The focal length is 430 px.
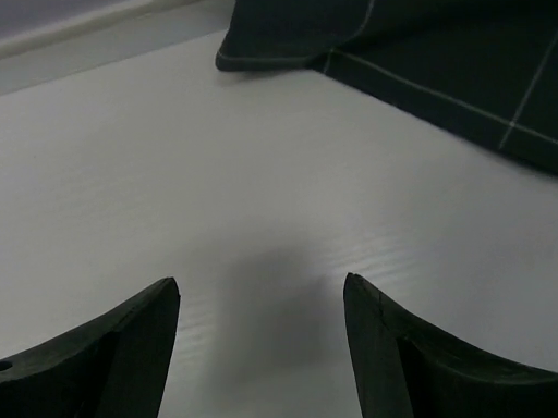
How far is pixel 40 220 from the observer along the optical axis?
0.209 metres

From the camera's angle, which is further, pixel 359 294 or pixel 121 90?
pixel 121 90

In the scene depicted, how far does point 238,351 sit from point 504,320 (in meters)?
0.122

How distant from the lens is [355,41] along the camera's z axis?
20.1 centimetres

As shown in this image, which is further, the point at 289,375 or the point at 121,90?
the point at 121,90

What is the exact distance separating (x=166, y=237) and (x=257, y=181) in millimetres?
52

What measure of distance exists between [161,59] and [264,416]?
0.596 feet

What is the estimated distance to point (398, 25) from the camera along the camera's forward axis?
0.628 feet

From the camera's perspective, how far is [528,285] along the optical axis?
0.197 meters

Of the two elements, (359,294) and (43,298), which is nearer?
(359,294)

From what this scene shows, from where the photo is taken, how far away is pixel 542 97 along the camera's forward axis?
0.193 m

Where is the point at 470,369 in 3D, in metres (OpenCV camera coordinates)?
(0.032, 0.027, 0.070)

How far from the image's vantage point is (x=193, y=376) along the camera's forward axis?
0.631 feet

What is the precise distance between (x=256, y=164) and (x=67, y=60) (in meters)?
0.116

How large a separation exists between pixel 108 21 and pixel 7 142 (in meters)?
0.082

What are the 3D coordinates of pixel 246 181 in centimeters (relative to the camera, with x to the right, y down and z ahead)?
(-1.6, -1.3, 21.0)

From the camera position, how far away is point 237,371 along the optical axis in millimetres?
192

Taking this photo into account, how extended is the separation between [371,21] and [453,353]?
154 mm

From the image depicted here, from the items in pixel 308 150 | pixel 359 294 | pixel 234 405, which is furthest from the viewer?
pixel 308 150

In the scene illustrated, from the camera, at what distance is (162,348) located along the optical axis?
0.128m

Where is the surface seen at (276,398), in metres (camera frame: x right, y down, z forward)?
(-0.001, 0.086, 0.190)

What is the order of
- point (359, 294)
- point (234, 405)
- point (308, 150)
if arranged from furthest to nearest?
1. point (308, 150)
2. point (234, 405)
3. point (359, 294)

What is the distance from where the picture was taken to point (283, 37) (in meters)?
0.198
